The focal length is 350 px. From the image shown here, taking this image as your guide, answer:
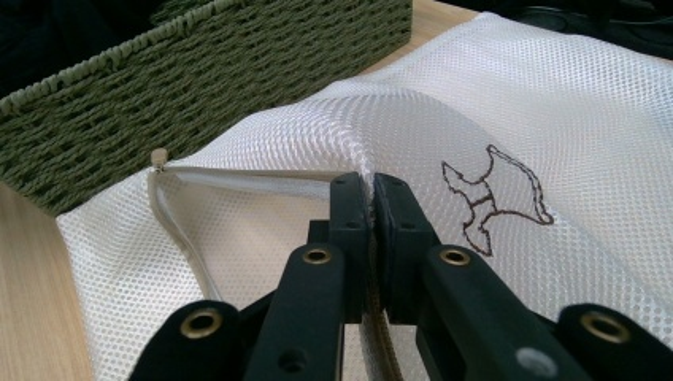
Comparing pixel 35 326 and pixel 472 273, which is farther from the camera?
pixel 35 326

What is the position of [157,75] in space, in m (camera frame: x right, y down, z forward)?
(-0.117, -0.075, 0.226)

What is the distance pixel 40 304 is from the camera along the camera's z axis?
0.233m

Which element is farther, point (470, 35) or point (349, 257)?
point (470, 35)

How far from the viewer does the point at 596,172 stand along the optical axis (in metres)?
0.236

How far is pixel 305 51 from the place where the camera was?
11.53 inches

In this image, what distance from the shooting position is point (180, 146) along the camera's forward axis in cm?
26.1

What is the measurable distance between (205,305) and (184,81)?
21.8 cm

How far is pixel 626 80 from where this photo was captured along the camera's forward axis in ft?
0.888

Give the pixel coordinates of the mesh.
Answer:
(370, 197)

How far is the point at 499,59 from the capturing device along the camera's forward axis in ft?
1.038

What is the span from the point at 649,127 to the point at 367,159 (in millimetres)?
244

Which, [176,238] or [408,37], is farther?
[408,37]

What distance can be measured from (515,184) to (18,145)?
0.994ft

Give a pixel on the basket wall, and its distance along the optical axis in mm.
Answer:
(199, 88), 249 mm

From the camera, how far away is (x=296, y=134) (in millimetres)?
173

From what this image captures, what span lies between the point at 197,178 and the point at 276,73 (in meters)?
0.134

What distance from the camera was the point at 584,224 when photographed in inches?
8.43

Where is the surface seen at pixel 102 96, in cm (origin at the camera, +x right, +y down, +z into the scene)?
(-14.4, -5.8, 21.1)
